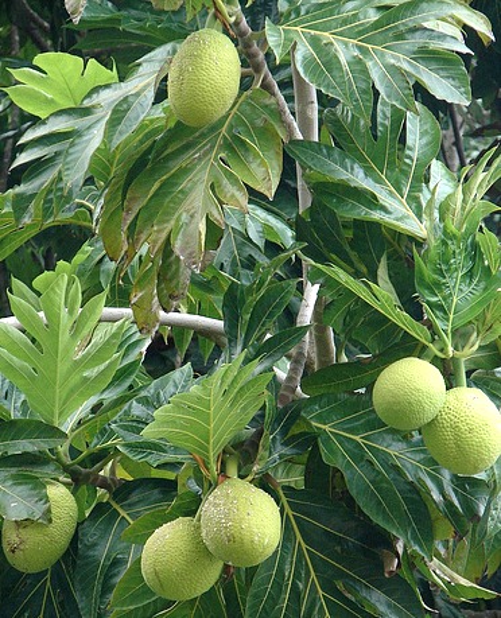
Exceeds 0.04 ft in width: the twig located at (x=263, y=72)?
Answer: yes
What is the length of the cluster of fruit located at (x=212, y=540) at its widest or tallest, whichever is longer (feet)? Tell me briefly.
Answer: Probably 0.9 ft.
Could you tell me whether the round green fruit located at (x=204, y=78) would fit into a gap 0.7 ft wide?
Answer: yes
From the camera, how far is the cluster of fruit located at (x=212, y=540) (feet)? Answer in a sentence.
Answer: That's 10.2 ft.
